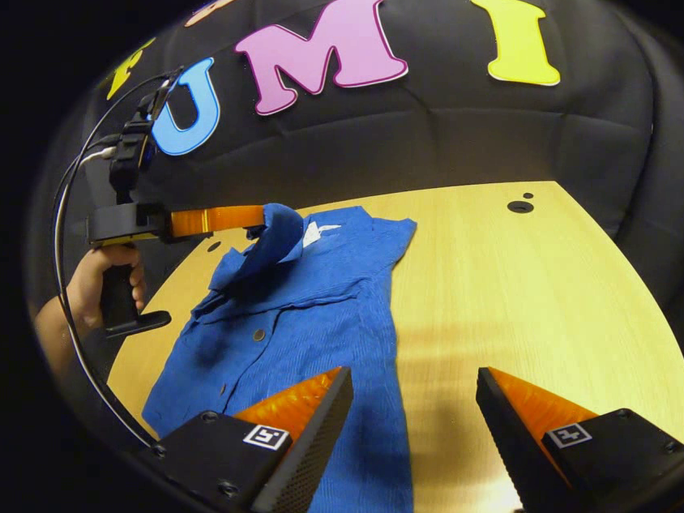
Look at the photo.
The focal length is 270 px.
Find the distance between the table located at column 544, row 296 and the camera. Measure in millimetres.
246 mm
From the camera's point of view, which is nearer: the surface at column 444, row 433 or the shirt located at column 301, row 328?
The surface at column 444, row 433
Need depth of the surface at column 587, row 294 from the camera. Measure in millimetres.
214 mm
